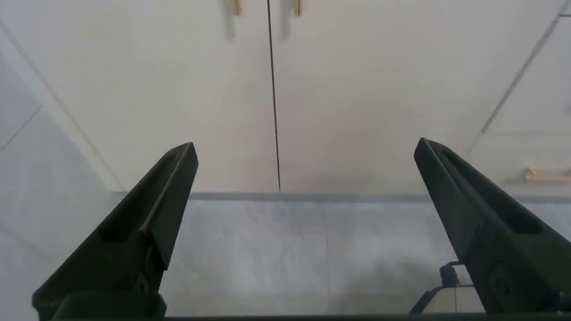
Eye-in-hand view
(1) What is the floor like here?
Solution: Grey tiles
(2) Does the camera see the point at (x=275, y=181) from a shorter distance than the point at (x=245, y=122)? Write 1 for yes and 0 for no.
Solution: 0
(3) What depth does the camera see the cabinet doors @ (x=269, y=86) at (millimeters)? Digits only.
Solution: 498
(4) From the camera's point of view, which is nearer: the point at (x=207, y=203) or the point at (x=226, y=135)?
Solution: point at (x=226, y=135)
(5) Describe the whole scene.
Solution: The camera faces a pair of closed white cabinet doors with tan handles at the top, standing over a grey tiled floor. Two black gripper fingers reach in from the lower left and lower right. A small black and cream object is partly visible near the bottom right.
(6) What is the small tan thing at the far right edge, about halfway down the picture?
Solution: It is a light tan bar handle on a white cabinet front.
